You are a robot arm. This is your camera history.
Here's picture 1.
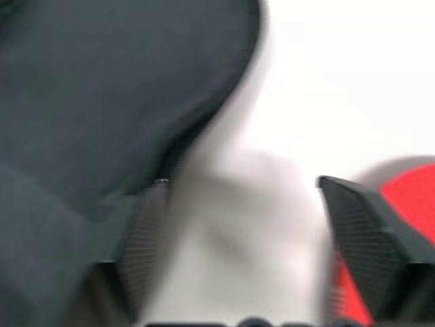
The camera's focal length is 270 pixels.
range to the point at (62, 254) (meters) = 0.130
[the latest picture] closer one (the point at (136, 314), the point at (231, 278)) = point at (136, 314)
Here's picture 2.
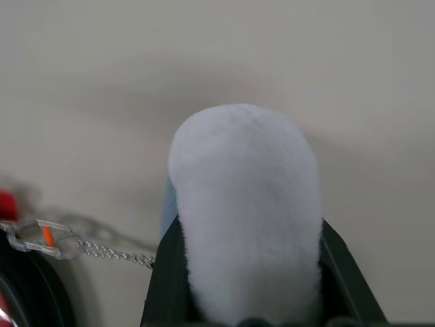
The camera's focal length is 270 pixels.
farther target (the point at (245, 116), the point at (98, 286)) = point at (98, 286)
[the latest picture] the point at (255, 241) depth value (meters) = 0.060
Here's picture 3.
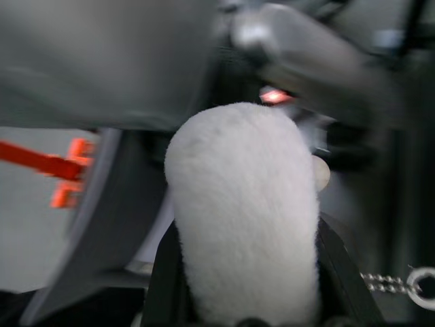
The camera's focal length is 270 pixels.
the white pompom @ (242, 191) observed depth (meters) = 0.058
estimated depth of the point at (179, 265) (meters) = 0.066
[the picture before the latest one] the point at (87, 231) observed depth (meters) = 0.125
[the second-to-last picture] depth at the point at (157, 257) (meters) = 0.064
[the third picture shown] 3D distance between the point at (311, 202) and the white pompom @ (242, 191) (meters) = 0.019
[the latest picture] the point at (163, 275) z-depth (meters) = 0.063
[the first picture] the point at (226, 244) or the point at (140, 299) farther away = point at (226, 244)
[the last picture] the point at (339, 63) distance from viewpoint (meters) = 0.298
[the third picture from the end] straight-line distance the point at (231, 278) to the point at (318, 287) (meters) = 0.044
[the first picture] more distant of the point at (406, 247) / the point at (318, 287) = point at (318, 287)
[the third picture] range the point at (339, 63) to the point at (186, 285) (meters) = 0.310
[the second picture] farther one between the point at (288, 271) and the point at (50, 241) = point at (50, 241)
